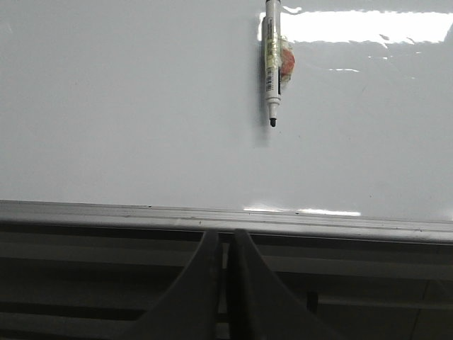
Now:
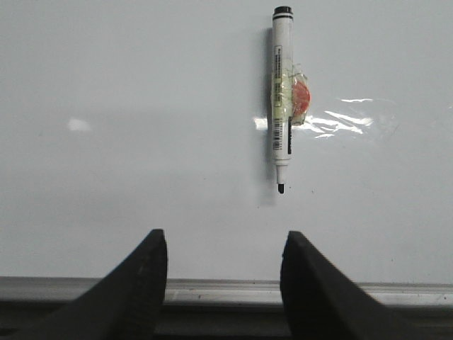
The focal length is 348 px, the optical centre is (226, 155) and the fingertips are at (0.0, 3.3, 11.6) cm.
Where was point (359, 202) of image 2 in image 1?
[338, 146]
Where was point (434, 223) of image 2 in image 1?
[402, 165]
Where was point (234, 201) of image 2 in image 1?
[233, 142]
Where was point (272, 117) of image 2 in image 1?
[265, 69]
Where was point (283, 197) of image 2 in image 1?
[275, 140]
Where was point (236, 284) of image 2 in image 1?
[234, 213]
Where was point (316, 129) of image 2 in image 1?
[300, 87]
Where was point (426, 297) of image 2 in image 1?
[404, 229]
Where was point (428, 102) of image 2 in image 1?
[387, 71]
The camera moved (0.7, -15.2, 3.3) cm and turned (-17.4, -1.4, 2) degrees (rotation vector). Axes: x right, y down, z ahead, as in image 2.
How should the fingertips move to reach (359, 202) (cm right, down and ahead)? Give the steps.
Same point in image 1: (338, 146)
Lens distortion: small
With the camera's turn undone = (338, 146) rotated by (17.4, 1.4, -2) degrees = (352, 31)
Parallax in y = 31 - 202 = -171 px
Pixels from centre = 31 - 155 = -124 px
Depth = (focal length × move down - pixels from centre × move ahead) / parallax = (348 × (-15.2) - (-124) × 3.3) / (-171) = (-5289.6 - (-409.2)) / (-171) = -4880.4 / (-171) = 28.5 cm
Right of the camera ≈ 10.7 cm
Down from the camera ≈ 3.8 cm
Offset = (right, down, depth) - fingertips = (10.7, 3.8, 28.5) - (0.0, 3.3, 11.6) = (10.7, 0.5, 16.9) cm
Would closing now pinch that exact spot? no
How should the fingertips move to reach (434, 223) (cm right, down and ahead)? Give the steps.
Same point in image 1: (402, 165)
Lens distortion: small
With the camera's turn undone = (402, 165) rotated by (17.4, 1.4, -2) degrees = (419, 49)
Parallax in y = 49 - 223 = -174 px
Pixels from centre = 49 - 155 = -106 px
Depth = (focal length × move down - pixels from centre × move ahead) / parallax = (348 × (-15.2) - (-106) × 3.3) / (-174) = (-5289.6 - (-349.8)) / (-174) = -4939.8 / (-174) = 28.4 cm
Right of the camera ≈ 16.7 cm
Down from the camera ≈ 5.5 cm
Offset = (right, down, depth) - fingertips = (16.7, 5.5, 28.4) - (0.0, 3.3, 11.6) = (16.7, 2.2, 16.8) cm
Would closing now pinch that exact spot? no
